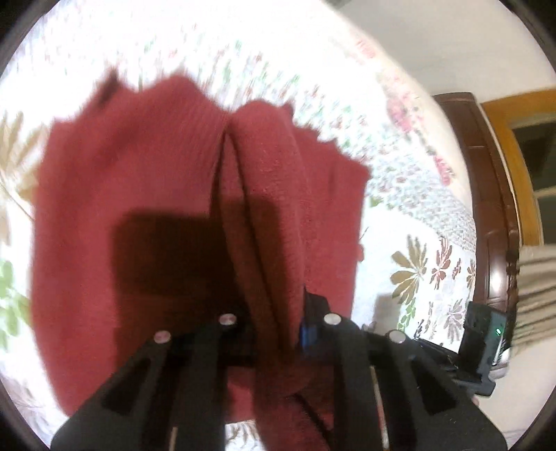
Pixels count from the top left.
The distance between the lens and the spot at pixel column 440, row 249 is 42.3 centimeters.
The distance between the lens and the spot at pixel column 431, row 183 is 40.6 centimeters.
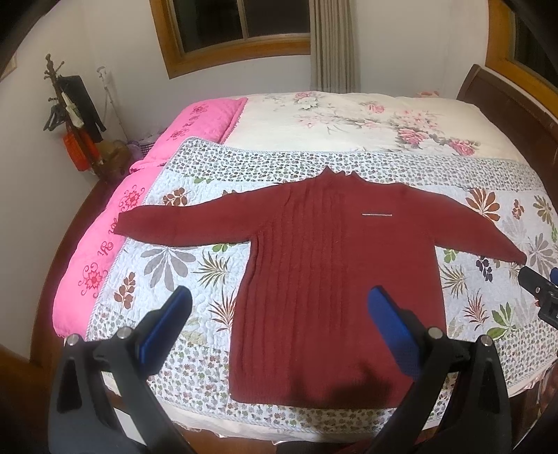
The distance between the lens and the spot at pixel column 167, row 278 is 42.1 centimeters.
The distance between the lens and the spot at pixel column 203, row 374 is 32.1 centimeters.
